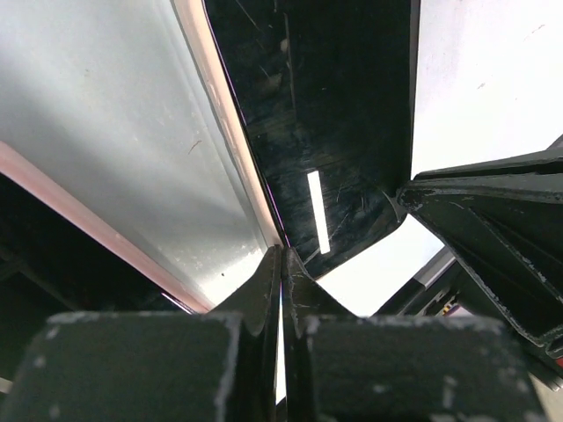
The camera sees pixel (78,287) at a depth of ninety-five millimetres.
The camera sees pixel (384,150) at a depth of one hundred forty-eight millimetres.
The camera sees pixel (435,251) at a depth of three hundred nineteen millimetres.
